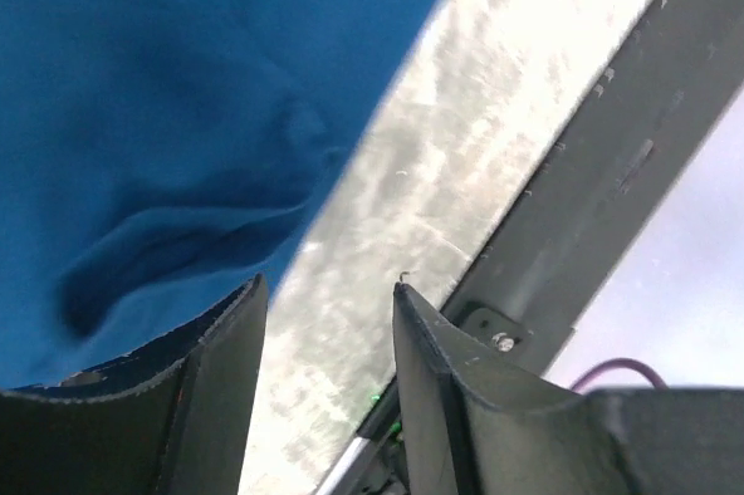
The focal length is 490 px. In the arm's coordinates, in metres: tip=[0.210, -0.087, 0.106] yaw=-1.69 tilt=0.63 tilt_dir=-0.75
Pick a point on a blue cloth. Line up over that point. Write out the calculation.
Blue cloth: pixel (165, 92)
Spot straight below the gripper: (267, 213)
Gap right in the image ≈ -0.037 m
Gap up in the image ≈ 0.053 m
Image right, in the arm's axes = (cos(yaw), sin(yaw)) = (cos(-1.69), sin(-1.69)) = (-0.119, -0.993)
Image up, in the arm's axes = (-sin(yaw), cos(yaw)) = (0.993, -0.119)
Move = gap right × image right + gap up × image up = -0.037 × (-0.119, -0.993) + 0.053 × (0.993, -0.119) = (0.057, 0.030) m
Target = tip + move = (0.210, -0.087) + (0.057, 0.030) = (0.267, -0.057) m
Length of the move = √(0.057² + 0.030²) = 0.064 m
Already lined up (within 0.02 m)? 0.064 ≥ 0.02, so no
